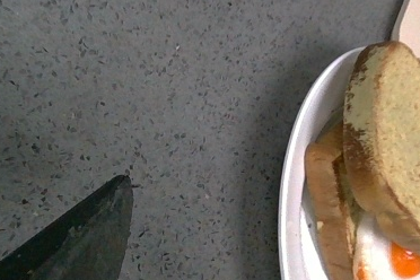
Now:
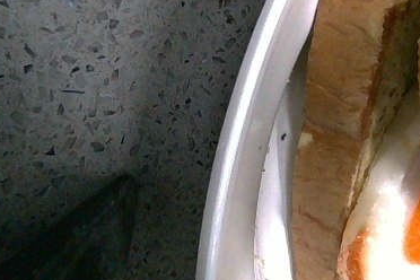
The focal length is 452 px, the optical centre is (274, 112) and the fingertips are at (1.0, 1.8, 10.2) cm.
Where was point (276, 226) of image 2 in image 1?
[320, 275]
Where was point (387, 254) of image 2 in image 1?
[382, 275]
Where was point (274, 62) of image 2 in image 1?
[291, 194]
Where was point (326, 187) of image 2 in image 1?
[337, 246]
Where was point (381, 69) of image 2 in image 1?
[340, 185]
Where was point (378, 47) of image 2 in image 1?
[334, 177]
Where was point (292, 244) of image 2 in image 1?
out of view
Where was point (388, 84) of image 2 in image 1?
[348, 189]
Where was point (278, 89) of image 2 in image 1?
[297, 205]
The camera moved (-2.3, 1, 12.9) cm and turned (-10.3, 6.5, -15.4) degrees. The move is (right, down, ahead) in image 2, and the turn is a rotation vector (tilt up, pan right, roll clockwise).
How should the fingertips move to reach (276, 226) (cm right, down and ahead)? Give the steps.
Same point in image 1: (320, 275)
Lens distortion: small
With the camera's turn undone = (320, 275) rotated by (10.3, -6.5, 15.4) degrees = (236, 188)
Parallax in x = 236 - 276 = -40 px
Pixels from centre = 236 - 274 = -38 px
Depth = (focal length * move right - pixels from centre * move ahead) / parallax = (452 * (-2.3) - (-38) * 12.9) / (-40) = (-1039.6 - (-490.2)) / (-40) = -549.4 / (-40) = 13.7 cm
Right of the camera = (x - centre x) * depth / focal length = (276 - 274) * 13.7 / 452 = 0.1 cm
Down from the camera = (y - centre y) * depth / focal length = (226 - 112) * 13.7 / 452 = 3.5 cm
Offset = (right, down, depth) - fingertips = (0.1, 3.5, 13.7) - (1.0, 1.8, 10.2) = (-0.9, 1.7, 3.5) cm
Between the fingers? no
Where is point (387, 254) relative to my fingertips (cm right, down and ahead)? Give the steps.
Same point in image 1: (382, 275)
Lens distortion: small
With the camera's turn undone = (382, 275) rotated by (10.3, -6.5, 15.4) degrees = (292, 201)
Parallax in x = 292 - 387 = -95 px
Pixels from centre = 292 - 274 = 18 px
Depth = (focal length * move right - pixels from centre * move ahead) / parallax = (452 * (-2.3) - 18 * 12.9) / (-95) = (-1039.6 - 232.2) / (-95) = -1271.8 / (-95) = 13.4 cm
Right of the camera = (x - centre x) * depth / focal length = (387 - 274) * 13.4 / 452 = 3.4 cm
Down from the camera = (y - centre y) * depth / focal length = (254 - 112) * 13.4 / 452 = 4.2 cm
Offset = (right, down, depth) - fingertips = (3.4, 4.2, 13.4) - (1.0, 1.8, 10.2) = (2.4, 2.4, 3.2) cm
Between the fingers? no
